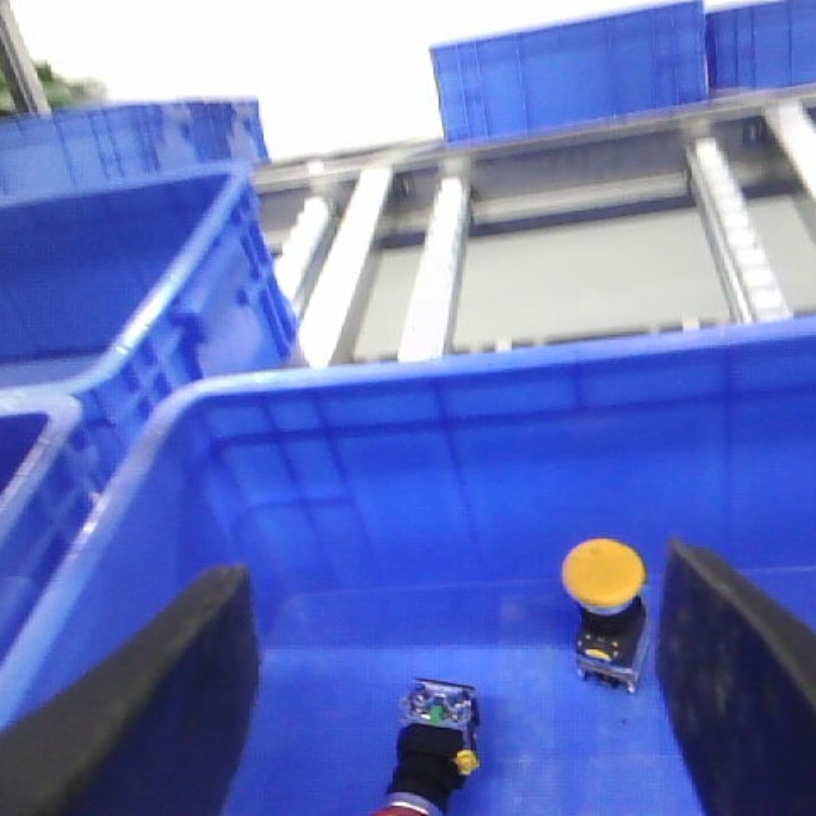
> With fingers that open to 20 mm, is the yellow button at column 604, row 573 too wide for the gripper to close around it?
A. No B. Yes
B
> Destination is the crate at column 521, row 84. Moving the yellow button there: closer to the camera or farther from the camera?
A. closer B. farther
B
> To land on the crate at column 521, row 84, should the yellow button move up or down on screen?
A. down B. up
B
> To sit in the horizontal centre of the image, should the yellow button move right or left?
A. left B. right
A
